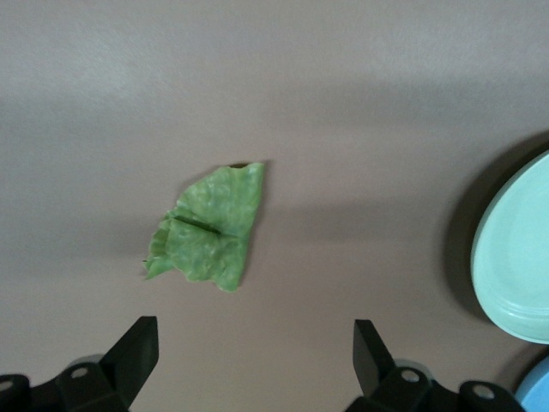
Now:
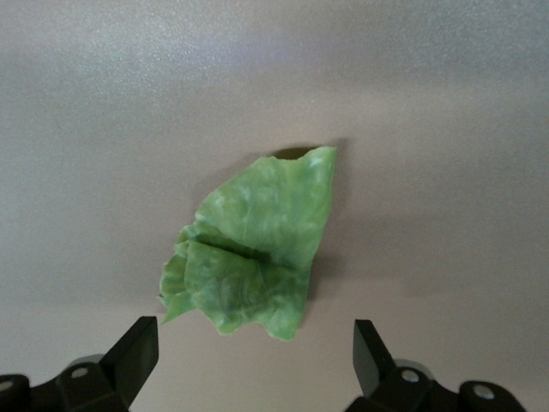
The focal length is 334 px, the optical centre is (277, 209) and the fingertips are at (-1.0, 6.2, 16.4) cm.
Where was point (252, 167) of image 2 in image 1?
[216, 172]
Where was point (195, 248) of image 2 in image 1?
[175, 223]
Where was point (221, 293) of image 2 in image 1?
[190, 253]
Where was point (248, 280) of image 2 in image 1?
[208, 245]
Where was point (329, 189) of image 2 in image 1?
[260, 186]
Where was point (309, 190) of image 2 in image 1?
[247, 187]
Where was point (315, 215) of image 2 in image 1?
[251, 202]
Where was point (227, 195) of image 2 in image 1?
[200, 188]
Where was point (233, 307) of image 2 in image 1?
[198, 262]
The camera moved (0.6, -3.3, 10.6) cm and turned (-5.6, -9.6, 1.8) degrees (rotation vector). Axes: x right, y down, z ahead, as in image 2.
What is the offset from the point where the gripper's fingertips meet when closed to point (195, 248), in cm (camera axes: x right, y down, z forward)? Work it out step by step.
In image 1: (175, 223)
Lens distortion: small
Without the rotation = (175, 223) rotated by (5.6, 9.6, -1.8) degrees = (234, 193)
Parallax in y = 193 - 248 = -55 px
Pixels from centre = 193 - 209 = -16 px
Depth = (focal length × move down - pixels from centre × move ahead) / parallax = (334 × (-3.3) - (-16) × 10.6) / (-55) = (-1102.2 - (-169.6)) / (-55) = -932.6 / (-55) = 17.0 cm
Right of the camera = (x - centre x) × depth / focal length = (195 - 277) × 17.0 / 334 = -4.2 cm
Down from the camera = (y - centre y) × depth / focal length = (248 - 209) × 17.0 / 334 = 2.0 cm
Offset = (right, down, depth) - fingertips = (-4.2, 2.0, 17.0) - (-1.0, 6.2, 16.4) = (-3.2, -4.2, 0.6) cm
Between the fingers? no
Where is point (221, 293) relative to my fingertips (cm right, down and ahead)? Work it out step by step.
In image 1: (190, 253)
Lens distortion: small
Without the rotation = (190, 253) rotated by (5.6, 9.6, -1.8) degrees = (249, 221)
Parallax in y = 221 - 293 = -72 px
Pixels from centre = 221 - 209 = 12 px
Depth = (focal length × move down - pixels from centre × move ahead) / parallax = (334 × (-3.3) - 12 × 10.6) / (-72) = (-1102.2 - 127.2) / (-72) = -1229.4 / (-72) = 17.1 cm
Right of the camera = (x - centre x) × depth / focal length = (221 - 277) × 17.1 / 334 = -2.9 cm
Down from the camera = (y - centre y) × depth / focal length = (293 - 209) × 17.1 / 334 = 4.3 cm
Offset = (right, down, depth) - fingertips = (-2.9, 4.3, 17.1) - (-1.0, 6.2, 16.4) = (-1.9, -1.9, 0.7) cm
Between the fingers? no
